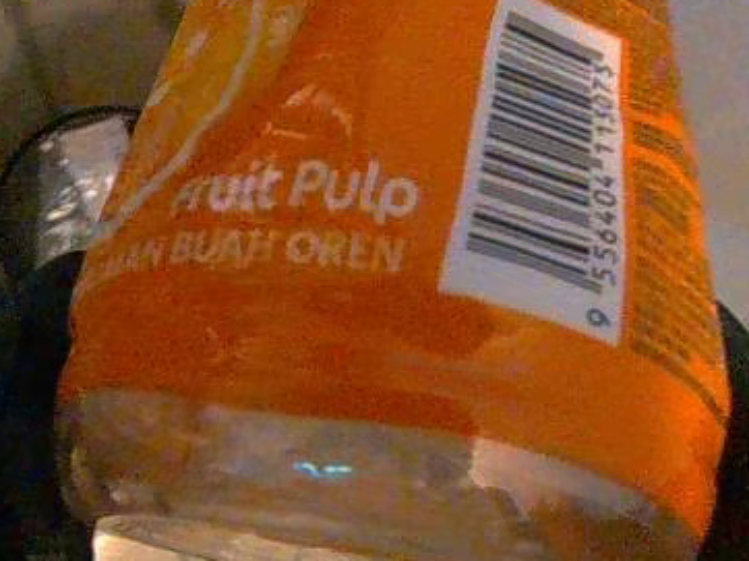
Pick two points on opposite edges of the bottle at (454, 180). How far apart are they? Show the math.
Physical span ≈ 5.0 cm
Edge pixels: (118, 180), (696, 180)
Span in pixels = 696 - 118 = 578 px
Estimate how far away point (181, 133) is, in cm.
7.0
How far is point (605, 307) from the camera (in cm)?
6.2
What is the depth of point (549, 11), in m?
0.072
